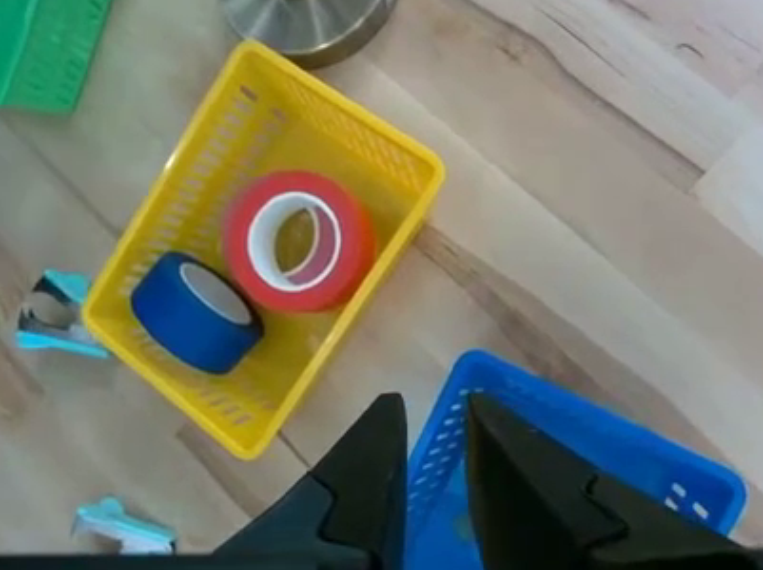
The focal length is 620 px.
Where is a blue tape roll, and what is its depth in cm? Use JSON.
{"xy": [195, 310], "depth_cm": 27.6}
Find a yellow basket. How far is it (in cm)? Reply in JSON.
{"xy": [411, 164], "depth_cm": 26.4}
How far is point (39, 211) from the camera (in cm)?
36.9
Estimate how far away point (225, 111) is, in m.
0.28
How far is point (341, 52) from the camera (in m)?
0.31
